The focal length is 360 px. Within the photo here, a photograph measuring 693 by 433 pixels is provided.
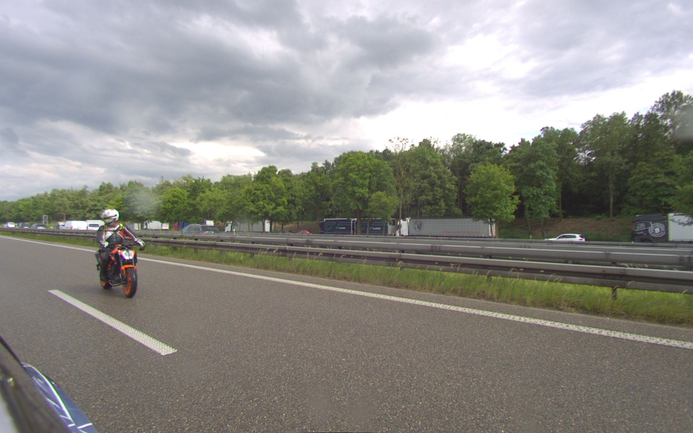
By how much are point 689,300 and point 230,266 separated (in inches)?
423

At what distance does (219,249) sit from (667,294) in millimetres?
12047

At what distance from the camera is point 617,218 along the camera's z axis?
56646 mm

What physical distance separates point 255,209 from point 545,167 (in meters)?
45.8

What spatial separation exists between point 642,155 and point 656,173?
619 inches

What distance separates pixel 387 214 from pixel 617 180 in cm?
4992

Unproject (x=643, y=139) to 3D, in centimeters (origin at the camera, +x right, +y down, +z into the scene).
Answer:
(5088, -1244, 6068)

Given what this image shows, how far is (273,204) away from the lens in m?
63.7

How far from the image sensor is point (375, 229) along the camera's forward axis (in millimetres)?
66924

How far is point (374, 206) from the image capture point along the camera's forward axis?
41.7 m

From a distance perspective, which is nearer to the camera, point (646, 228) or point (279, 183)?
point (646, 228)

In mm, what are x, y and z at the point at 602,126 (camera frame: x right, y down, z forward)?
(41830, -13752, 57626)

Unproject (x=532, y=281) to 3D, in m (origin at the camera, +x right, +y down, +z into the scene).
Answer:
(3.68, 1.25, 6.94)

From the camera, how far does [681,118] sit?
49.3 m

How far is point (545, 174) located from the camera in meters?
53.7

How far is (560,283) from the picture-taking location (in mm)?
6064

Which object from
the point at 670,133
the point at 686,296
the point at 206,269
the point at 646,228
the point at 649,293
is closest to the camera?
the point at 686,296

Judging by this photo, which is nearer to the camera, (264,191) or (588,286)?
(588,286)

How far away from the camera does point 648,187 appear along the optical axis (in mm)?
48276

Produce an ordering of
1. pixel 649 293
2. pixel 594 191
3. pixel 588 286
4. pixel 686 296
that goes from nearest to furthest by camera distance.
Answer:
pixel 686 296 < pixel 649 293 < pixel 588 286 < pixel 594 191

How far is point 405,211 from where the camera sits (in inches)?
2954

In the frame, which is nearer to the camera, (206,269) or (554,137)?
(206,269)

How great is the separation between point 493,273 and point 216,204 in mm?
68234
